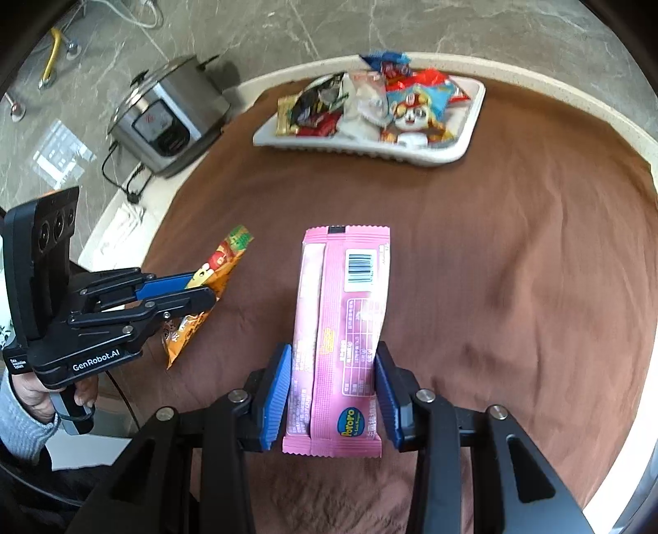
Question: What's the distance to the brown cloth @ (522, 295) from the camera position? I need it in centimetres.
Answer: Close to 13.3 cm.

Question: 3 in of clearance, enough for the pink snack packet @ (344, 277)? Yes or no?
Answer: yes

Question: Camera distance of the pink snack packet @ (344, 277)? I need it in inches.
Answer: Estimated at 4.9 in.

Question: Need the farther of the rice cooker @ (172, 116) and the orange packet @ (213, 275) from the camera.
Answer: The rice cooker is the more distant one.

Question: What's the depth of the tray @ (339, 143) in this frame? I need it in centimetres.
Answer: It's about 22.0 cm away.

